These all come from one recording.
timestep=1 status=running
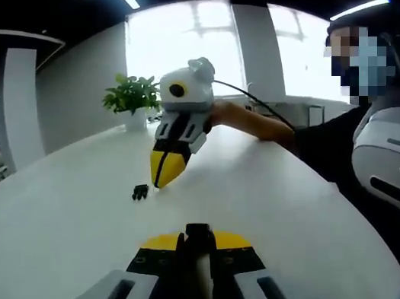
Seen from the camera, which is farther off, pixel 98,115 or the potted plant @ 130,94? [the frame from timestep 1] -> Pixel 98,115
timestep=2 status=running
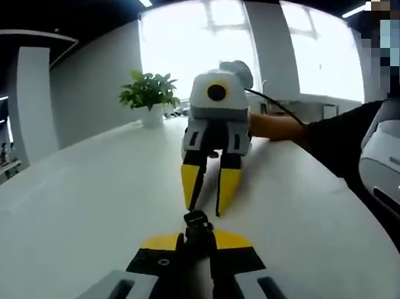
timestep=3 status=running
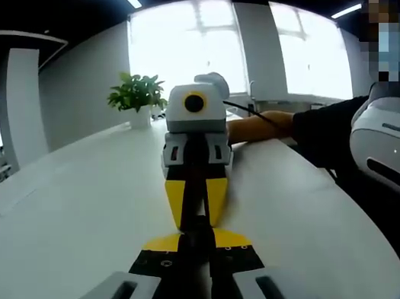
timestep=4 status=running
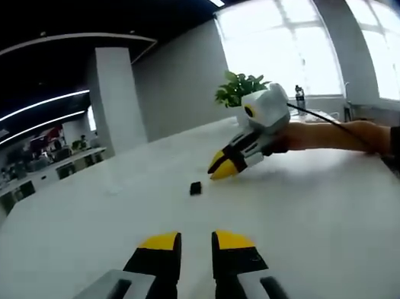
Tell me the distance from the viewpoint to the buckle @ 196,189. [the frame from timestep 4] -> 0.9 ft
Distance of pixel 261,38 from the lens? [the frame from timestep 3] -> 6.2 ft
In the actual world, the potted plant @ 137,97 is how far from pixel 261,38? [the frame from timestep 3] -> 7.1 ft
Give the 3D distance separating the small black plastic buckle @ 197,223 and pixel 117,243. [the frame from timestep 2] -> 0.3 ft
